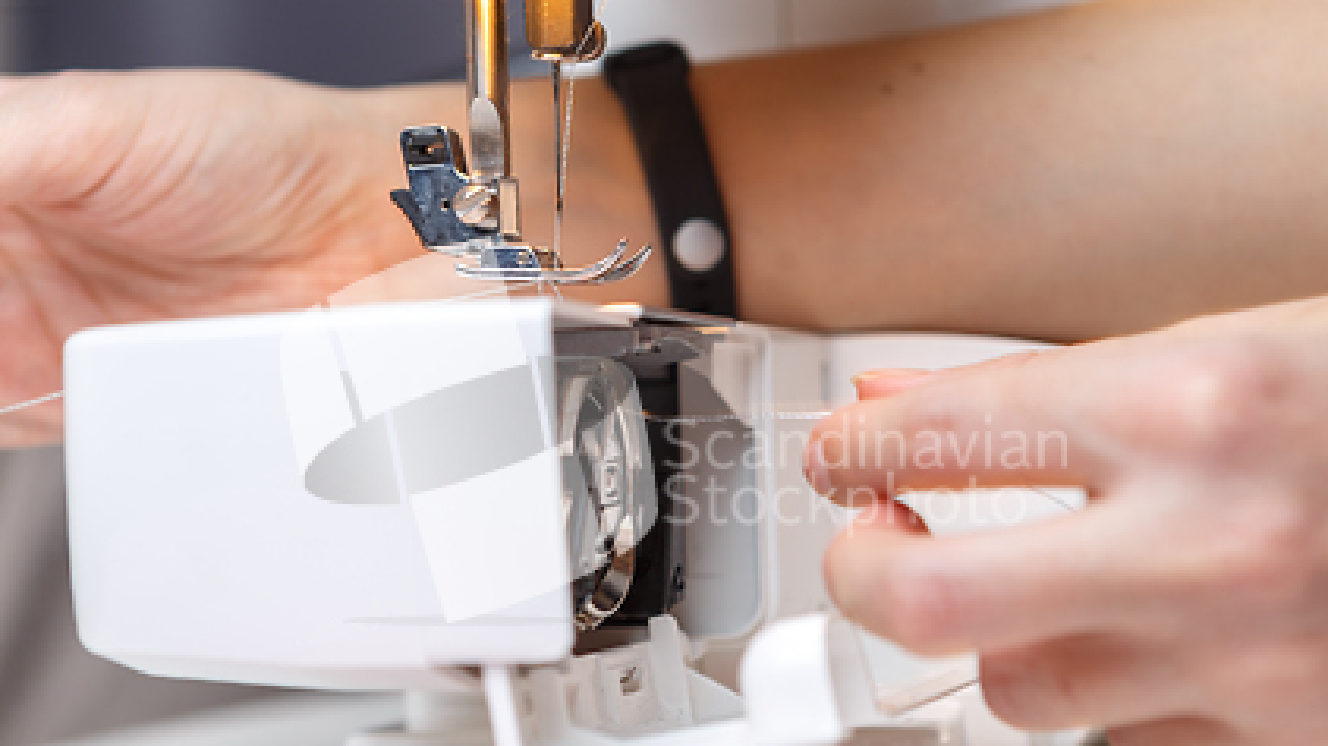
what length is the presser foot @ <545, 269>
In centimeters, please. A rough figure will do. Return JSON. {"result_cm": 3}
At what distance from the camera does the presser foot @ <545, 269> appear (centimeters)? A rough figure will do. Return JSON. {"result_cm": 32}
